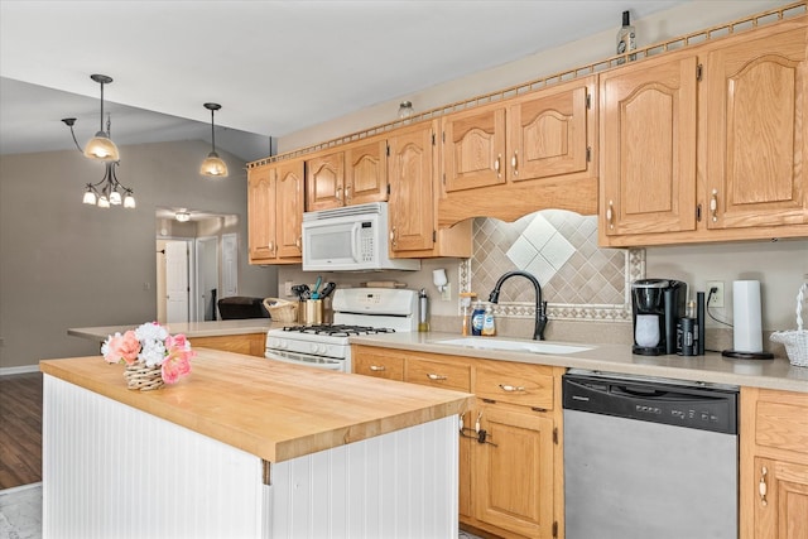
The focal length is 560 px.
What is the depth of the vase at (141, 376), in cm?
160.1
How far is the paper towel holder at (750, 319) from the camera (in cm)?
212.1
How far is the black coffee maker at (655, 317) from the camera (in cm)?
228.7
